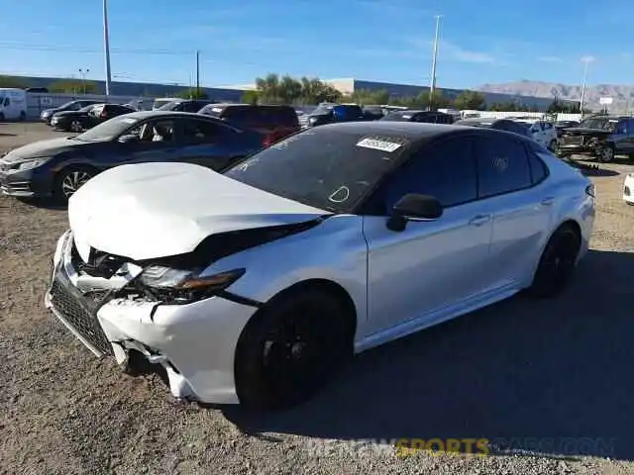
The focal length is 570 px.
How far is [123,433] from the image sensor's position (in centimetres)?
290

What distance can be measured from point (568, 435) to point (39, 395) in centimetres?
293

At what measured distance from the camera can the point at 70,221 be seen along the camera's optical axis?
3.46m

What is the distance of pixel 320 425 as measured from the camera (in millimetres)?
3047

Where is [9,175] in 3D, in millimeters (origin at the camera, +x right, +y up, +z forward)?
(-4436, 893, 8164)

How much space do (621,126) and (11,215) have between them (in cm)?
1873

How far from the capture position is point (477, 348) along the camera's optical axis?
401 cm

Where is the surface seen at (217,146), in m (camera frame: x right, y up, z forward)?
(-1.63, 1.48, 9.27)

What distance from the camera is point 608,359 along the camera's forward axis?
13.0 ft

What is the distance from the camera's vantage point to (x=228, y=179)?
156 inches

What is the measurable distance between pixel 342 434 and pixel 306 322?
0.62 metres

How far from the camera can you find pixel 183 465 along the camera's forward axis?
106 inches

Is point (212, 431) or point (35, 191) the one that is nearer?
point (212, 431)

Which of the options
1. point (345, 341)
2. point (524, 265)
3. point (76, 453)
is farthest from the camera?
point (524, 265)

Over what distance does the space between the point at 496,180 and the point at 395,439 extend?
87.6 inches

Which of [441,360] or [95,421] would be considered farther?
[441,360]

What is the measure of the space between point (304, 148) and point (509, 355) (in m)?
2.08

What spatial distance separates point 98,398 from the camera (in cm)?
321

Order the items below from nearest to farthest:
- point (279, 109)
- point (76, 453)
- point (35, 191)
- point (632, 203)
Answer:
point (76, 453)
point (35, 191)
point (632, 203)
point (279, 109)

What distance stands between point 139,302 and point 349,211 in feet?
4.22

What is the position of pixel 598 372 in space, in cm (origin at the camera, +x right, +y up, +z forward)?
(187, -90, 375)

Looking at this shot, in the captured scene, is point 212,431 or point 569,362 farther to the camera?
point 569,362

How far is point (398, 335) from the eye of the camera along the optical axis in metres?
3.54
